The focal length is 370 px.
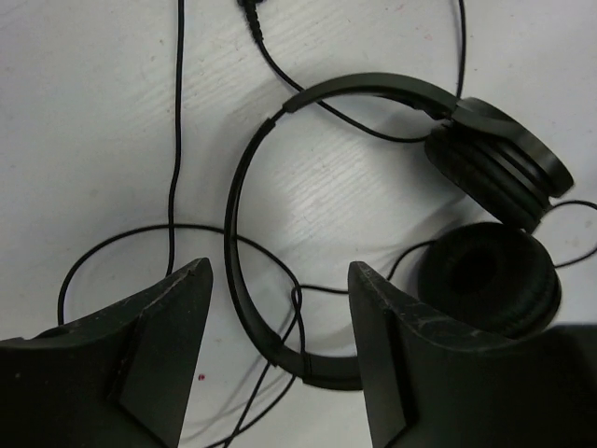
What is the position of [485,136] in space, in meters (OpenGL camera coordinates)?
(0.087, 0.040, -0.162)

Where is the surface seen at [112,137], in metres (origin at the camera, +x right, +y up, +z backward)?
(-0.085, 0.042, -0.172)

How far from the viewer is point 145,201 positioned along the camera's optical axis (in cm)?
18.3

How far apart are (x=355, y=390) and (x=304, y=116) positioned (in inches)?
6.08

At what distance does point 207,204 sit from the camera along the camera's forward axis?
19.0cm

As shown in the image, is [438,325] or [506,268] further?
[506,268]

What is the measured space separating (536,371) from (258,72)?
0.173 meters

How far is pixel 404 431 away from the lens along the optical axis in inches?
3.14

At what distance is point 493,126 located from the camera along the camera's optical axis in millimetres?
159

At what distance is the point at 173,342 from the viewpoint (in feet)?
0.356

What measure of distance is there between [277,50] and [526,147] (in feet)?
0.402

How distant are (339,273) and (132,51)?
15.7 centimetres

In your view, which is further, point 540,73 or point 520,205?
point 540,73

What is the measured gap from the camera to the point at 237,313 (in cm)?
19.9

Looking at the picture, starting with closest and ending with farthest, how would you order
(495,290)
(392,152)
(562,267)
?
1. (495,290)
2. (392,152)
3. (562,267)

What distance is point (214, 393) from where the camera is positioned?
0.220 meters

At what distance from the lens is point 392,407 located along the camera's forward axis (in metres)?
0.087

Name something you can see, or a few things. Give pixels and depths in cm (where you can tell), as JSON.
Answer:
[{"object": "headband", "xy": [245, 308], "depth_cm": 20.2}, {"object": "thin cord", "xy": [173, 176]}]
